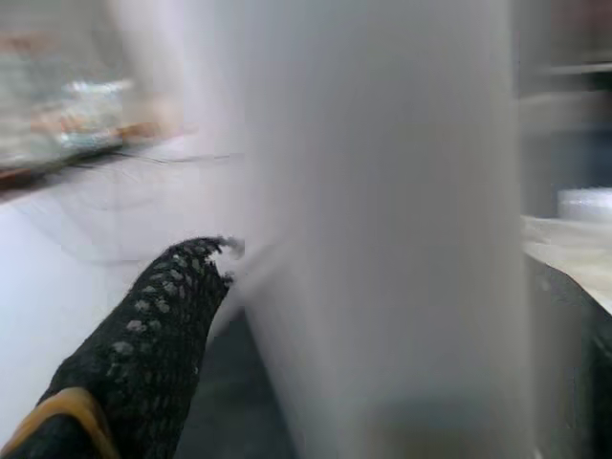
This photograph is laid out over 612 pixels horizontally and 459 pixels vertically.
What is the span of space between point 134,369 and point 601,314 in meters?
0.084

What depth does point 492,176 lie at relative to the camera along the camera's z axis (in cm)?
6.6

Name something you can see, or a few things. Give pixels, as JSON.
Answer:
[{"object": "blurred leg", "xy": [382, 229]}]

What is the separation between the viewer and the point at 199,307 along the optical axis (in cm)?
6.6

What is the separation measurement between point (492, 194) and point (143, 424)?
0.070 metres

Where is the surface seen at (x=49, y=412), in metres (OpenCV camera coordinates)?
(-0.033, 0.025, 0.050)

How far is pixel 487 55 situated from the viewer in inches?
2.37

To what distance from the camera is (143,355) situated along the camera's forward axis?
0.062 m

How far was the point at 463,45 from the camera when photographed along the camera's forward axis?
6.2cm

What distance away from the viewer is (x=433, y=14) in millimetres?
72

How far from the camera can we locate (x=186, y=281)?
77mm

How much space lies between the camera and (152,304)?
71mm

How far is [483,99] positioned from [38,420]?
0.303 feet

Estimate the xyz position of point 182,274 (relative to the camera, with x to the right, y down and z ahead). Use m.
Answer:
(-0.025, 0.011, 0.078)

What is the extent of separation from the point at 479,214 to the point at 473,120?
0.017 metres
